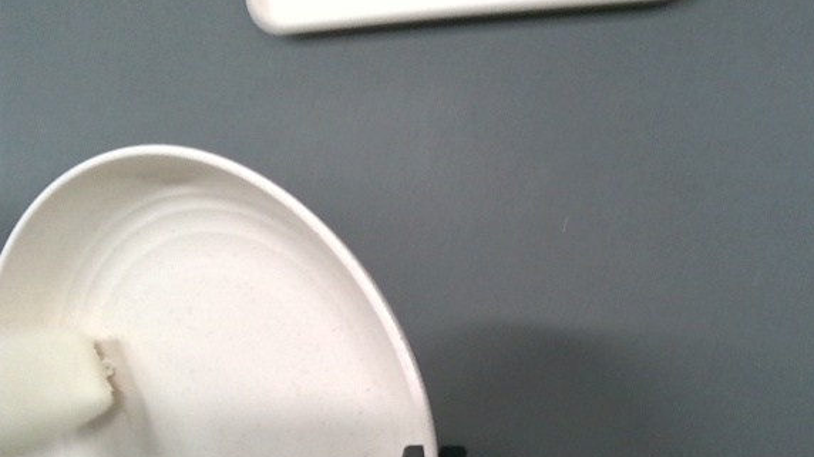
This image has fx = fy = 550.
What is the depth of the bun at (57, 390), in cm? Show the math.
Physical size ~ 3.5 cm
Endpoints: (57, 332), (57, 437)
Size in the image = 437 - 332 = 105 px
Distance from the camera = focal length * physical size / size in the image = 550 * 3.5 / 105 = 18.3 cm
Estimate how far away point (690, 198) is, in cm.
30.6
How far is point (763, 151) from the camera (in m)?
0.29
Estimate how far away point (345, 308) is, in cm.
15.7
